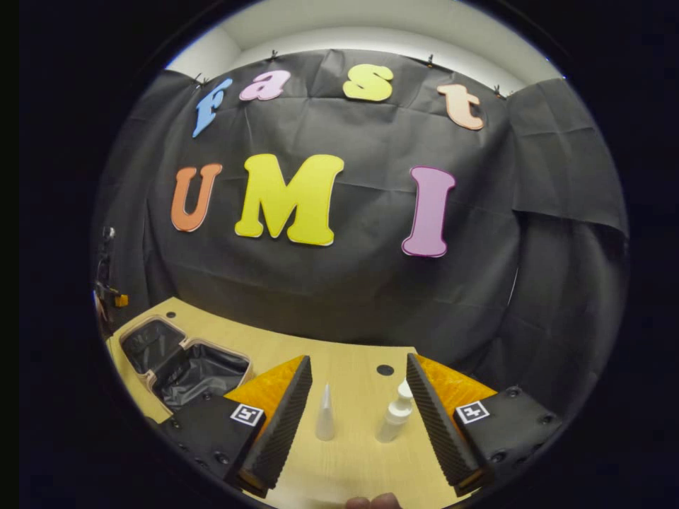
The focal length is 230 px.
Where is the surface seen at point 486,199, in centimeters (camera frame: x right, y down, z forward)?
(55.4, -25.5, 74.5)

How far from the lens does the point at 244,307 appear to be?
856 millimetres

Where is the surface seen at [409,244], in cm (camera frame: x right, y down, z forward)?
(23.2, -4.3, 75.4)

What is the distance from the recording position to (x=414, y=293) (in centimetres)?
79.4

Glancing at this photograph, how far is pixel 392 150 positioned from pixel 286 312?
0.77 meters

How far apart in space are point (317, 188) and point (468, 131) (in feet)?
2.12

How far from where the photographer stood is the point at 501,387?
68.6 cm

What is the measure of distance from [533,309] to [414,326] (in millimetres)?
520

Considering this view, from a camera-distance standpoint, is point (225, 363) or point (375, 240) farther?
point (375, 240)

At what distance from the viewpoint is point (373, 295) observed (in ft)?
2.64

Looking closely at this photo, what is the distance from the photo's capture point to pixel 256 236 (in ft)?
2.67

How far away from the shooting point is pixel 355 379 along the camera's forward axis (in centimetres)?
59.7

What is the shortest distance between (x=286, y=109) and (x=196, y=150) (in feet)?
1.49

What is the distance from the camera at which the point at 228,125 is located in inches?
31.03

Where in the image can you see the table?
(358, 464)

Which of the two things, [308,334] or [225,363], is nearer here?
[225,363]

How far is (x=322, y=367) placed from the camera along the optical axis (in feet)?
2.12
